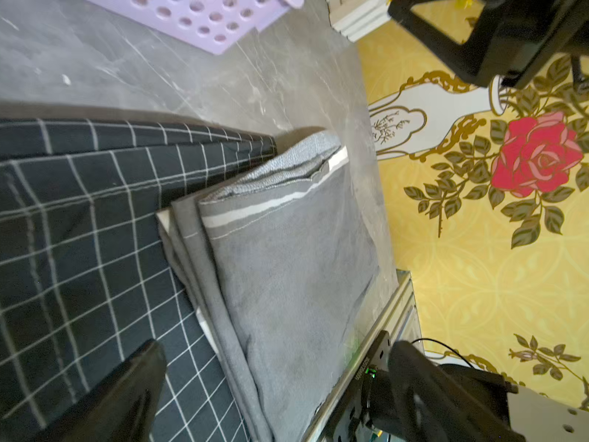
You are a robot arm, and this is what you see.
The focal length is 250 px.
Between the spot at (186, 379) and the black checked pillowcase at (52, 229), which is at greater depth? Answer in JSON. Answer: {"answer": "spot at (186, 379)"}
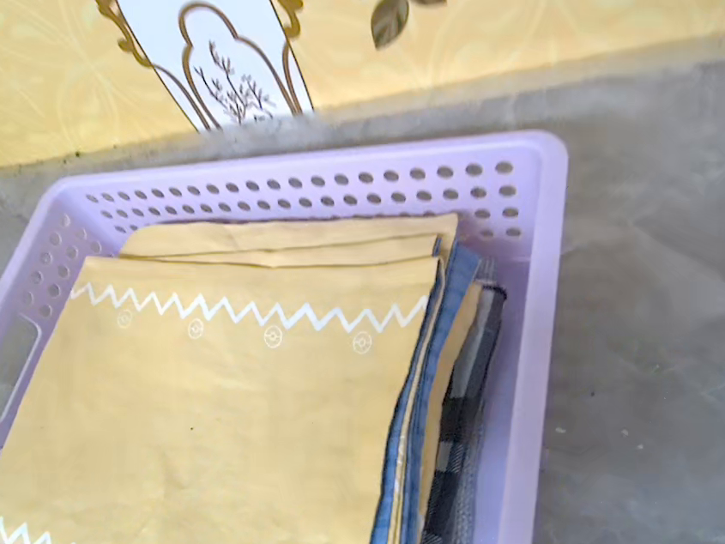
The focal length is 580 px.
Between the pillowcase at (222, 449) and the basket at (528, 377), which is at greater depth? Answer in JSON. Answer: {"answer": "pillowcase"}
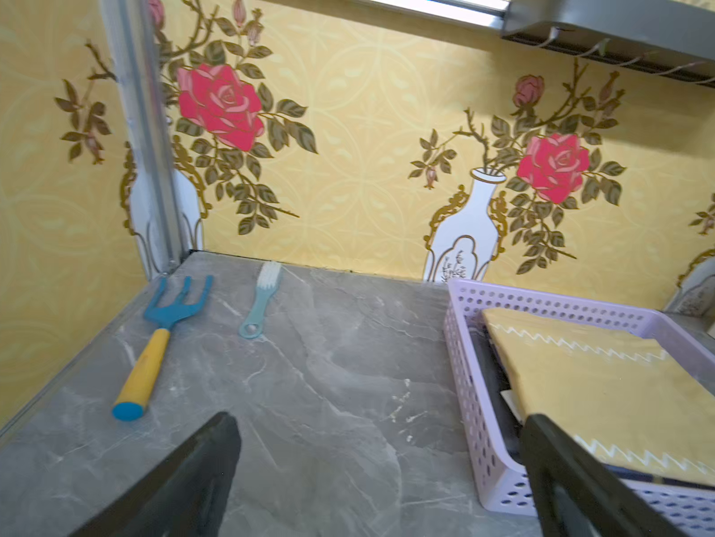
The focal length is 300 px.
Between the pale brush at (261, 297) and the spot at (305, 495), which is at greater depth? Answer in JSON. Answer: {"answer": "pale brush at (261, 297)"}
